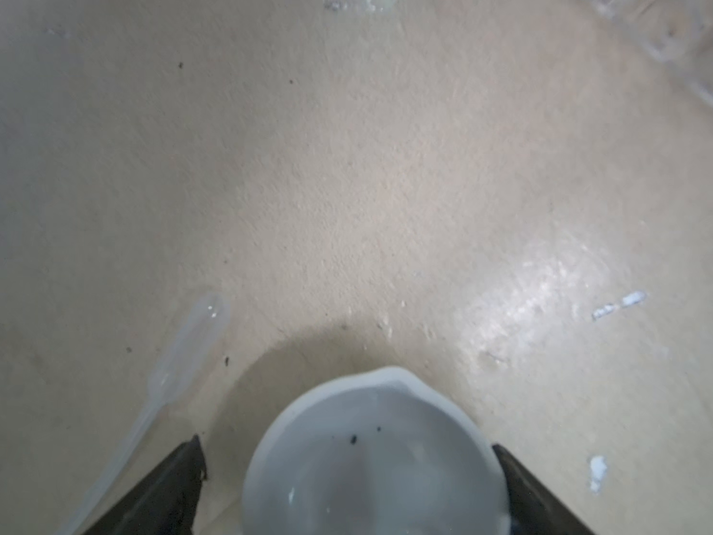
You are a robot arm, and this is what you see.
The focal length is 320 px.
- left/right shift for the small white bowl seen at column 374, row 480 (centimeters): right: 1.0
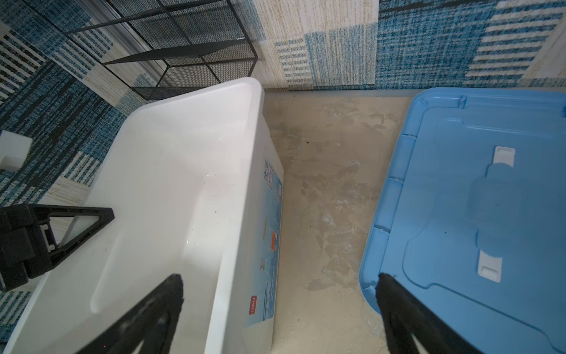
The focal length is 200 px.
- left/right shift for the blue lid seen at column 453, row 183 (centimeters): right: 23.7
